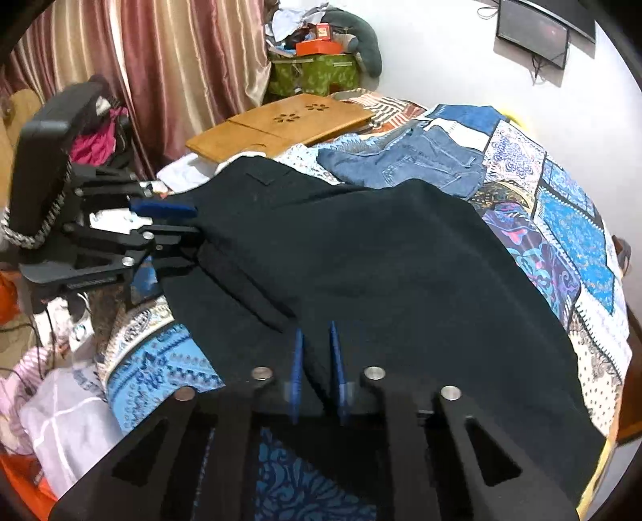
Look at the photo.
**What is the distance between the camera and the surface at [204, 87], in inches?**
42.1 inches

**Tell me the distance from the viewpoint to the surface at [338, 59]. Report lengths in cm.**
109.5 centimeters

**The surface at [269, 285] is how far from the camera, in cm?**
15.2 centimeters

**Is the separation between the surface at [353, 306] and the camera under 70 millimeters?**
no

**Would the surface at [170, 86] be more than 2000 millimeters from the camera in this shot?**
no

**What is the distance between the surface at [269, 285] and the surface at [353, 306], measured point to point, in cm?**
5.3 centimeters

